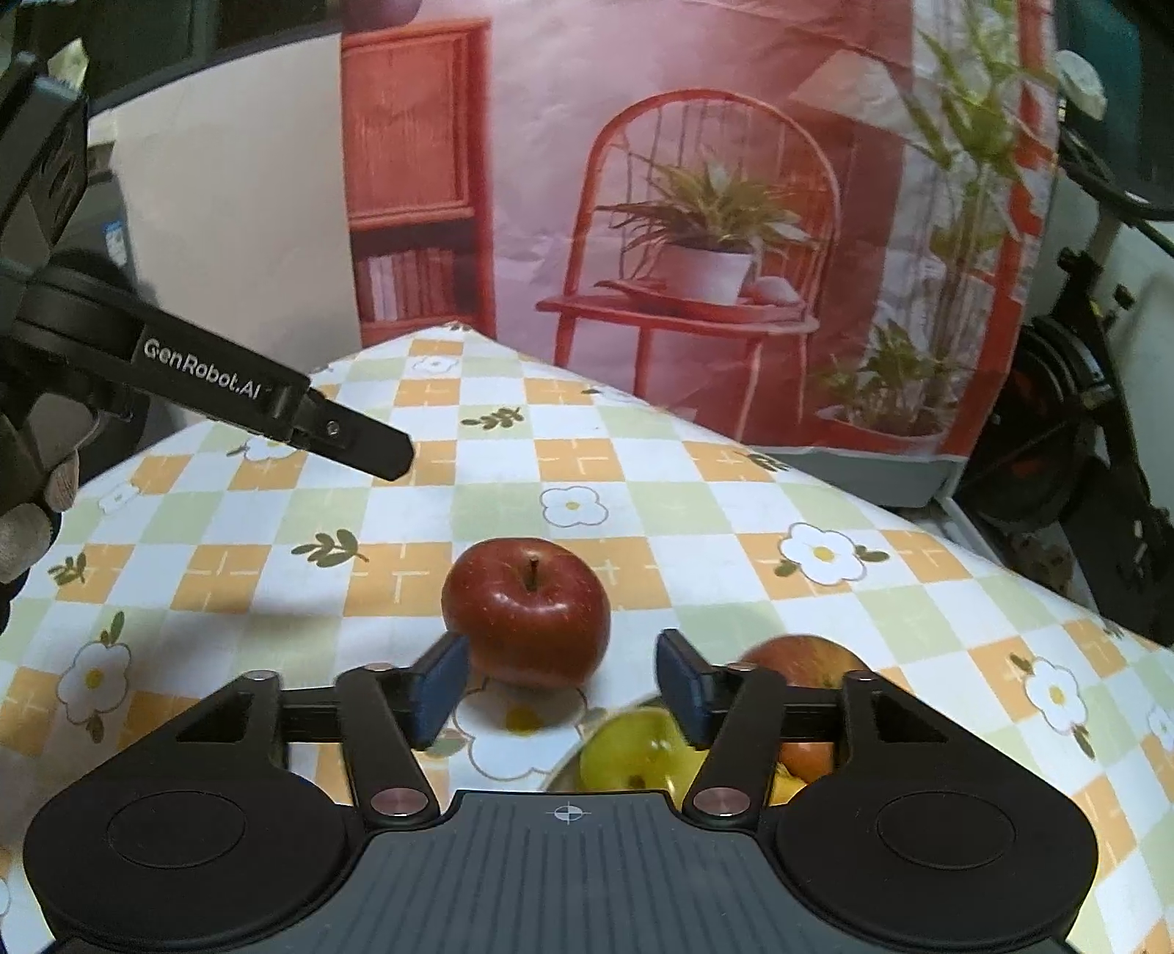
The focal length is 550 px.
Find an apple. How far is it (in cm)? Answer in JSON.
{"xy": [527, 611], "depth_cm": 19.5}
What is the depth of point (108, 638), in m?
0.221
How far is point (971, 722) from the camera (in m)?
0.202
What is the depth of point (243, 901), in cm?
3.6
